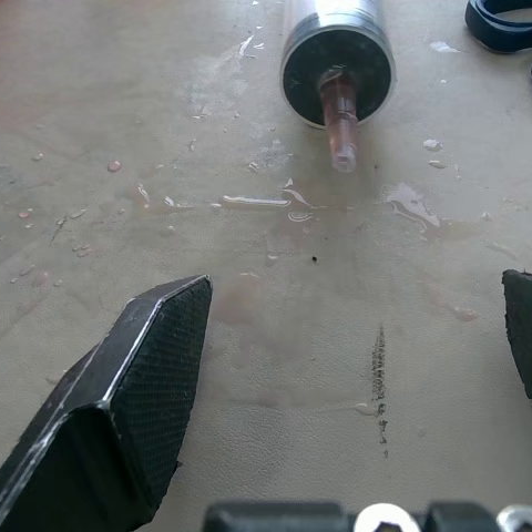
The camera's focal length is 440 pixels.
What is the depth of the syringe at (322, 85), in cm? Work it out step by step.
Actual span ≈ 3.3 cm
Edges: (282, 85), (391, 85)
Apparent span = 391 - 282 = 109 px
Distance from the camera = focal length × actual span / apparent span = 440 × 3.3 / 109 = 13.3 cm
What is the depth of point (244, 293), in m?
0.11
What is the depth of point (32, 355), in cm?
10.8
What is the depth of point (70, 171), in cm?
14.3
